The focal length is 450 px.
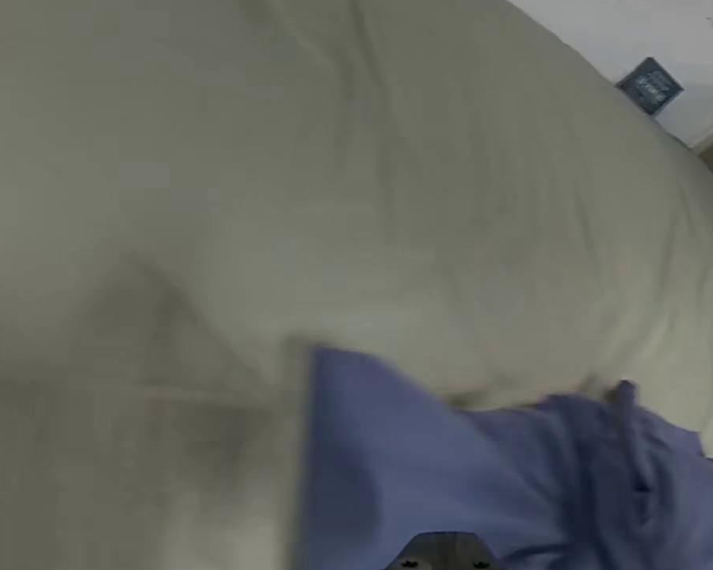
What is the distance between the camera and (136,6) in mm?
283

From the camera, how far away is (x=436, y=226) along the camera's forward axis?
292 millimetres

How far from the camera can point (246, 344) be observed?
0.205m

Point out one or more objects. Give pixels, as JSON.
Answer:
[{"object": "shirt", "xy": [518, 487]}]

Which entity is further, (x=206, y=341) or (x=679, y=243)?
(x=679, y=243)

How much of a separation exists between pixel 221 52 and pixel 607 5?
3.503 feet

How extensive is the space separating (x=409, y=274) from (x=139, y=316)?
14.9 centimetres

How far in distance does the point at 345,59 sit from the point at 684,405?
17.00 inches

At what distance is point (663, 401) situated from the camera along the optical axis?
1.037 ft

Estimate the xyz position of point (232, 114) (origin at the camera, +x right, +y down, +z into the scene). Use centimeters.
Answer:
(-8.0, -10.6, 26.7)

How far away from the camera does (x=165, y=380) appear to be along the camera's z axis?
0.600 feet

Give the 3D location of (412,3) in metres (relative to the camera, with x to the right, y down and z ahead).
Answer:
(0.050, -0.339, 0.476)

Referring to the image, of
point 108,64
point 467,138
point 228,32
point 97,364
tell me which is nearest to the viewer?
point 97,364

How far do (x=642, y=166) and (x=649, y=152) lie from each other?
0.099m

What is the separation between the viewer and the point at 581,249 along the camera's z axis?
360mm

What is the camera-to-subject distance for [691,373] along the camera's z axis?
0.362 metres

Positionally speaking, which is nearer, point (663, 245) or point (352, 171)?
point (352, 171)

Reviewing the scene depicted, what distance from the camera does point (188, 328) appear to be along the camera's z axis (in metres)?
0.198
